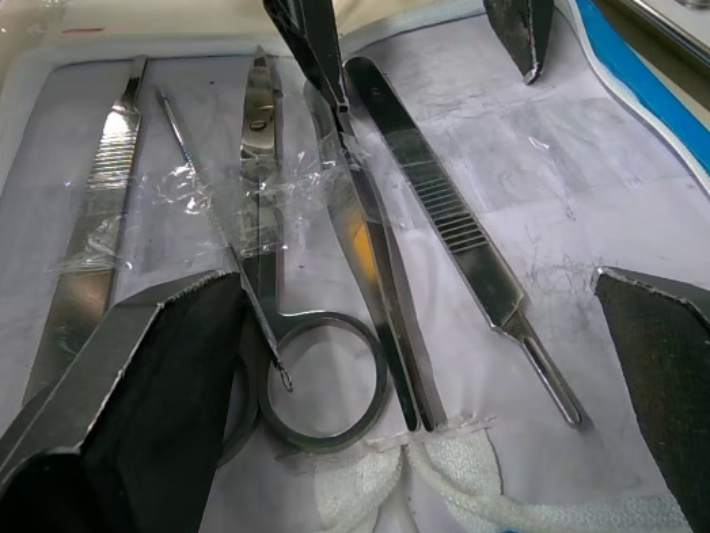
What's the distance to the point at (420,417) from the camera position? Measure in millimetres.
Approximately 94 mm.

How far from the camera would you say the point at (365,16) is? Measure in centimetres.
Somewhere near 20.3 cm.

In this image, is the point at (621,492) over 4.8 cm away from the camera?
yep

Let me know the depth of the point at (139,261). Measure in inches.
That's 4.5 in.

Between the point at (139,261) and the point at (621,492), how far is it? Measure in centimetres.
roughly 10.1 cm

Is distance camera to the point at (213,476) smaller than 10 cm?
yep

